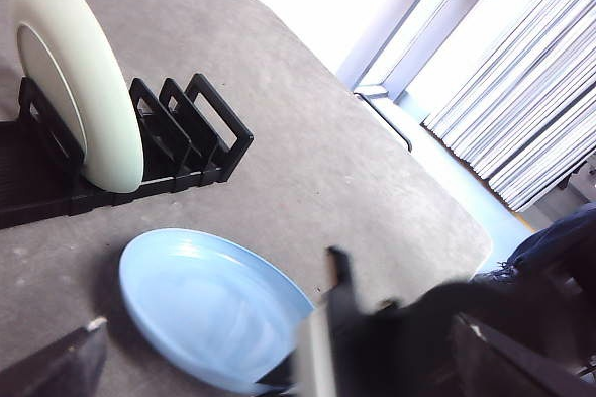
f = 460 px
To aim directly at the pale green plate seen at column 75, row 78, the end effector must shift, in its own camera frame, up.
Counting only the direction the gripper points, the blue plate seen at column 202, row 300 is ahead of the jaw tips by 0.286 meters.
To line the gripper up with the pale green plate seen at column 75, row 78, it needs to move 0.151 meters left.
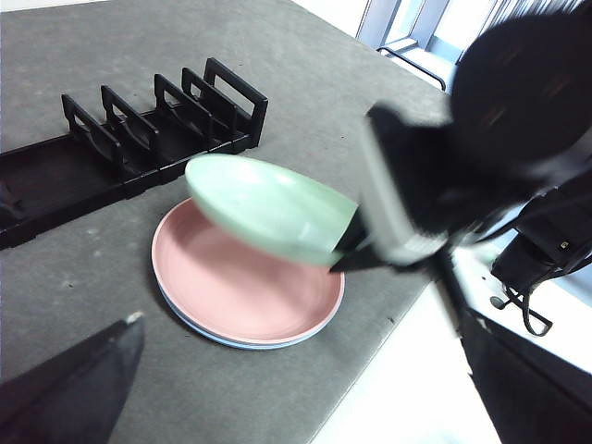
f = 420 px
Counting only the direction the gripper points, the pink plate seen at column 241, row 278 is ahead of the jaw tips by 0.295 meters.
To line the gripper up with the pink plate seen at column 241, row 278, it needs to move 0.067 meters left.
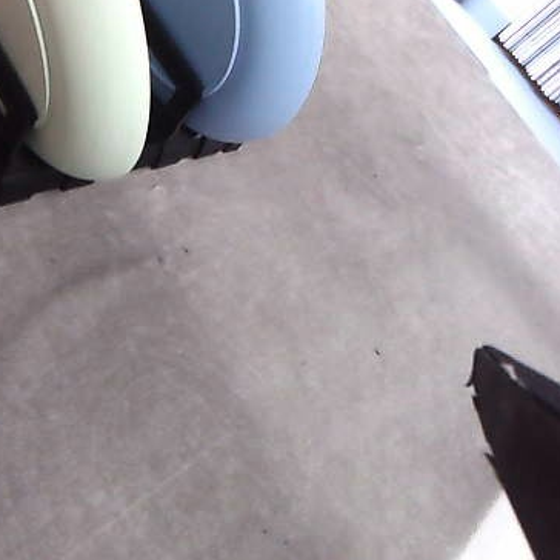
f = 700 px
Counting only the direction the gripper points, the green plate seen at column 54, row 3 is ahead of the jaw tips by 0.186 meters.
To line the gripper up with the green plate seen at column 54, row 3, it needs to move 0.064 meters left.
